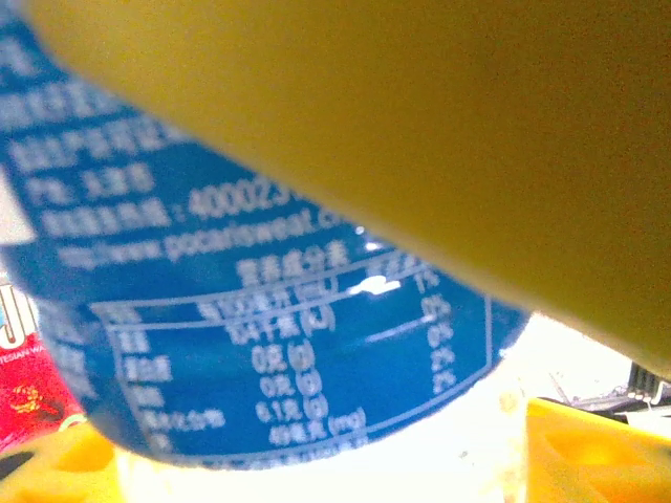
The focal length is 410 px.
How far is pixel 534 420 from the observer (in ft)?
0.23

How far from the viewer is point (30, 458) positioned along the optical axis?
62 mm

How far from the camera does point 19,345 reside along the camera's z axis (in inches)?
5.84

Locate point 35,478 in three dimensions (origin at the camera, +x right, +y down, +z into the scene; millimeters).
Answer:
(-43, 32, 57)

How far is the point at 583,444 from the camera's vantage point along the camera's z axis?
0.221 feet

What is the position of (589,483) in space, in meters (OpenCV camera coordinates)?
(0.034, 0.032, 0.056)

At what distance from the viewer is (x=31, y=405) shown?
0.14 meters

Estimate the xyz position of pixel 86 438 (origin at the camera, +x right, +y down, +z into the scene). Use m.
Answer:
(-0.042, 0.031, 0.068)

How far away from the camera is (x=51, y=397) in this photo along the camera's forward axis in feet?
0.49

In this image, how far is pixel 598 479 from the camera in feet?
0.18

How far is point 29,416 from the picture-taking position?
0.14 meters

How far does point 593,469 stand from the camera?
0.06 meters
